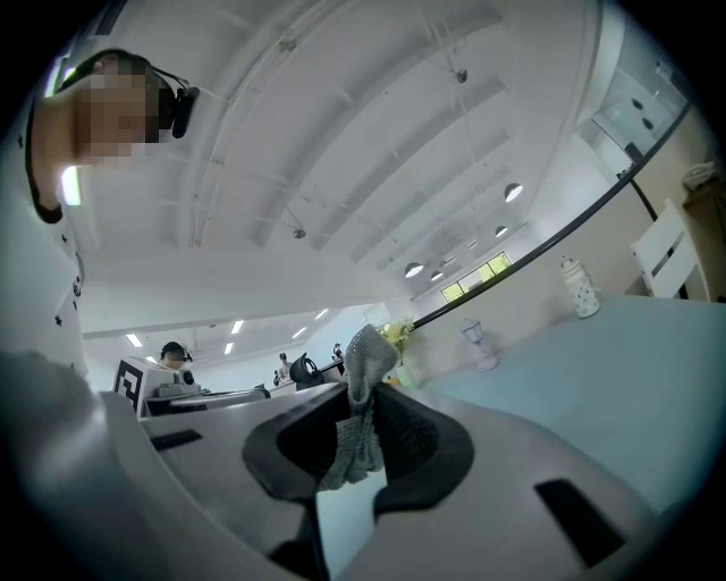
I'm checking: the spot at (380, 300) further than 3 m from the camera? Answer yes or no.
yes
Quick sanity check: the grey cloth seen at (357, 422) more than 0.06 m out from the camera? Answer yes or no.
yes
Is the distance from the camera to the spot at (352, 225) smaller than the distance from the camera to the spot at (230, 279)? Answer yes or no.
no
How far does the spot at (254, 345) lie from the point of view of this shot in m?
From the lens, the spot at (254, 345) is about 4.99 m away.
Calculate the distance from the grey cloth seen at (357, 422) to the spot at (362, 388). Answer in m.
In the real scene, the grey cloth seen at (357, 422) and the spot at (362, 388) are separated by 0.02 m, point to point.
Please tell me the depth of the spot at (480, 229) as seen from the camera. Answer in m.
The distance from the camera to the spot at (480, 229) is 4.94 m.
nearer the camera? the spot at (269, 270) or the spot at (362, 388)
Comparing the spot at (269, 270) and the spot at (362, 388), the smaller distance from the camera belongs to the spot at (362, 388).
